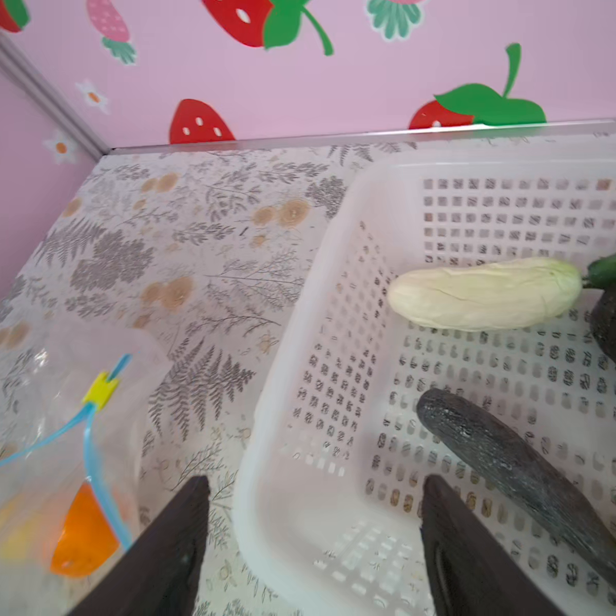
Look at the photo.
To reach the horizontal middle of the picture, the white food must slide left.
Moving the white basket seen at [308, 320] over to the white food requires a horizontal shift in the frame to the right.
